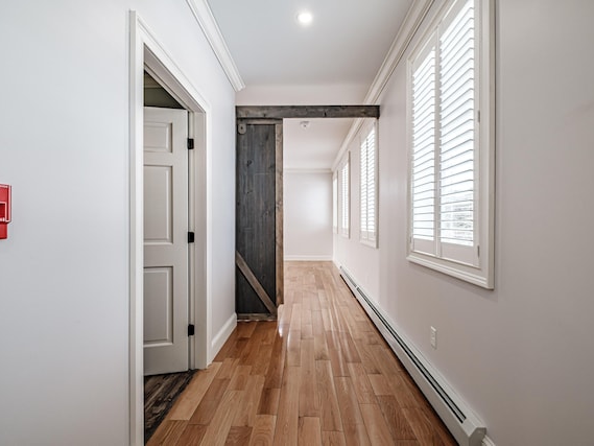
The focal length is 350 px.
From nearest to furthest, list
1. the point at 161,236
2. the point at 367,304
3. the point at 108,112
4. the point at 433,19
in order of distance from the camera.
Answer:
the point at 108,112, the point at 433,19, the point at 161,236, the point at 367,304

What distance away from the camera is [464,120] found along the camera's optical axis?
1840 millimetres

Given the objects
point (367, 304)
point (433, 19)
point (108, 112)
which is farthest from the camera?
point (367, 304)

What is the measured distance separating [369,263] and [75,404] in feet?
12.5

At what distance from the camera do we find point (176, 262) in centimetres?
270

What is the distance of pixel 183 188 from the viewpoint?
269 centimetres

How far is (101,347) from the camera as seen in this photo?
4.38 ft

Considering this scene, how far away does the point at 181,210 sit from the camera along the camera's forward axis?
2.69 metres

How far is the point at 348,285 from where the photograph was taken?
20.5 feet

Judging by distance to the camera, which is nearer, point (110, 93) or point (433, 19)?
point (110, 93)

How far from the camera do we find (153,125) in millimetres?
2681

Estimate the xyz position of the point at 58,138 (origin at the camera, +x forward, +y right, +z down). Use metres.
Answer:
(1.10, -0.75, -0.27)

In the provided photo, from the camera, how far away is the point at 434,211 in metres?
2.23

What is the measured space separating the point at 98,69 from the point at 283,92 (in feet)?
10.4

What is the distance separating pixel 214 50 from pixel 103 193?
2179 millimetres

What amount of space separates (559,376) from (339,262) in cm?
738

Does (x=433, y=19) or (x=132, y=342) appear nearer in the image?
(x=132, y=342)

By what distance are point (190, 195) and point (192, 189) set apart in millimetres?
52

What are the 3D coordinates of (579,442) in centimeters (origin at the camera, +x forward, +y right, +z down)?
(107, 87, 67)

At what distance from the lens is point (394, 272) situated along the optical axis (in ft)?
10.8

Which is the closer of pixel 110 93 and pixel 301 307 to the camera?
pixel 110 93

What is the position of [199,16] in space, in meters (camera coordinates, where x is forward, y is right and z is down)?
(2.51, -0.70, -1.49)

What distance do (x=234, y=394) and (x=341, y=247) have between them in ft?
19.4
